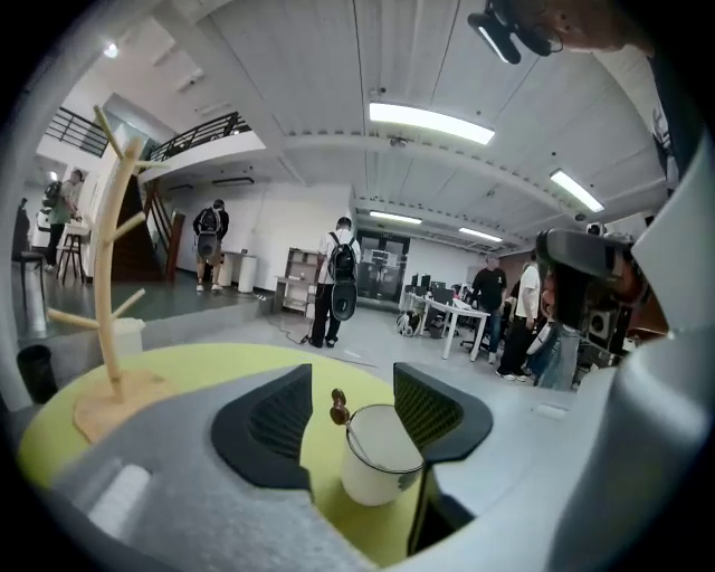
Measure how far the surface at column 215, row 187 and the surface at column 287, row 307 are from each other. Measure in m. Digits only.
4.12
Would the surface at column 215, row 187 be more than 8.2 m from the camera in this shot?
Nope.
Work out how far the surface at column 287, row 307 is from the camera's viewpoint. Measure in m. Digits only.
3.35
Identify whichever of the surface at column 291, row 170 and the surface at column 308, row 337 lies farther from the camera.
surface at column 291, row 170
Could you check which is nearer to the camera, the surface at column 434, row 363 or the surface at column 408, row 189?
surface at column 434, row 363
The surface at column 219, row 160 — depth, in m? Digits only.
2.26
